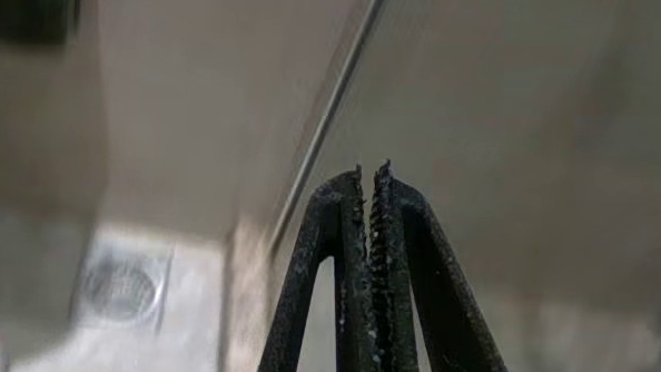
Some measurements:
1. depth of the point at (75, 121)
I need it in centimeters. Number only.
70.8
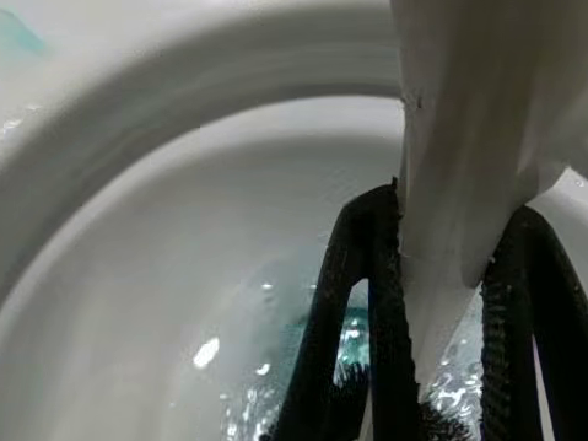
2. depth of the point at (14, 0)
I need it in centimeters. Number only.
24.5
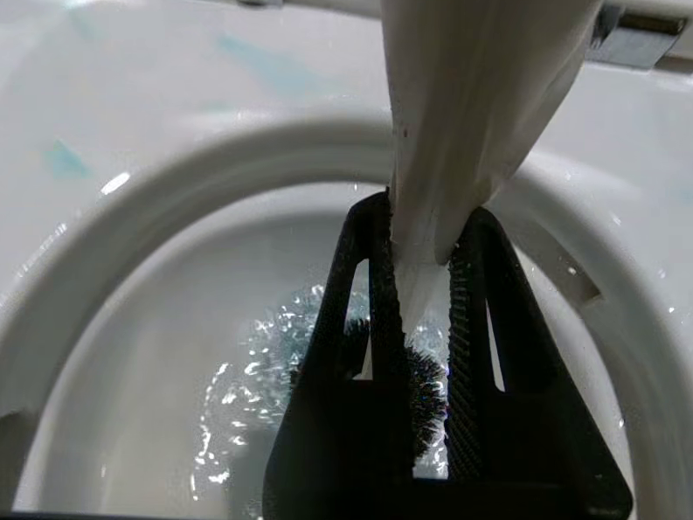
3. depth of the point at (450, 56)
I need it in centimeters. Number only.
7.1
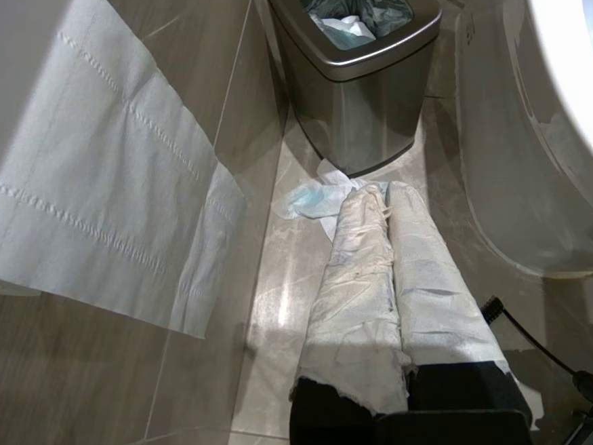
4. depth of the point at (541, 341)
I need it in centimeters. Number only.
65.5
